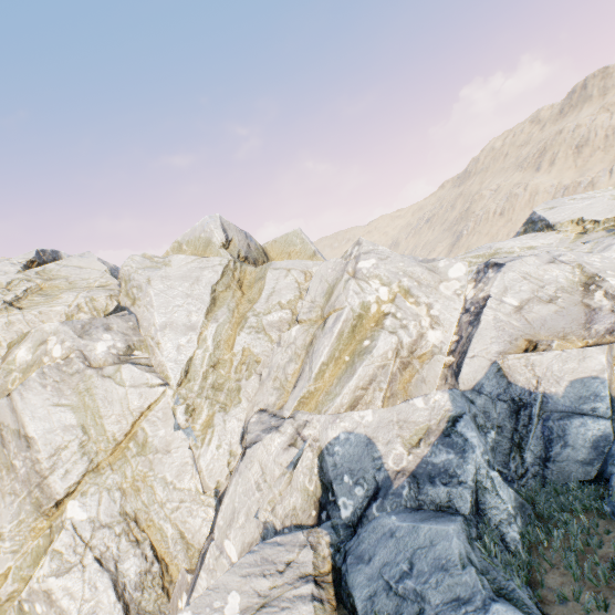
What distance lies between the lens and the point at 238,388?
49.4 ft

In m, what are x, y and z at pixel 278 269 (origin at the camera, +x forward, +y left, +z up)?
(18.78, 1.59, 2.06)

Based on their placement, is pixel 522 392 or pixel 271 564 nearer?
pixel 271 564

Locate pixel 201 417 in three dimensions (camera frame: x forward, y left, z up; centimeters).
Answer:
(1459, 435, -449)

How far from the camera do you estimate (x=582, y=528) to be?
672cm

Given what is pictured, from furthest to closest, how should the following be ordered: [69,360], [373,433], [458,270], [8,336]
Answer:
1. [8,336]
2. [69,360]
3. [458,270]
4. [373,433]

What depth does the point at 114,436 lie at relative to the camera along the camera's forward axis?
14.5m

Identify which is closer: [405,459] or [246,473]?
[405,459]

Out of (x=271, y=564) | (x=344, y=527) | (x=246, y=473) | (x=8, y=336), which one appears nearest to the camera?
(x=271, y=564)

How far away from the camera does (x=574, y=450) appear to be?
28.1ft

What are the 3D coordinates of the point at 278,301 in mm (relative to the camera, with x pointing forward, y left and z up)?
(17577, 1480, 322)

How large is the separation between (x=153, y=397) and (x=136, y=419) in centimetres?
104

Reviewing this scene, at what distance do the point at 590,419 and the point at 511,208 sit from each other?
78.1m

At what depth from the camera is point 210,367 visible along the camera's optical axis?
15843 millimetres

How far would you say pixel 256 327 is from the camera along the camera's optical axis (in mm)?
16807

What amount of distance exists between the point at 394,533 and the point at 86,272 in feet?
74.3

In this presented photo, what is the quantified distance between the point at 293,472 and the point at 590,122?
329ft

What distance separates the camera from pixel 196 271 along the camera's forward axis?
728 inches

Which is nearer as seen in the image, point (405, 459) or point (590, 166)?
point (405, 459)

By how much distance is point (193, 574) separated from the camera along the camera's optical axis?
1230cm

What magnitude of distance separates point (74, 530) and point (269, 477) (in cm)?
822

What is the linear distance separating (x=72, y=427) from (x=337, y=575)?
1267cm

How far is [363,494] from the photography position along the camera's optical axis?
874 centimetres
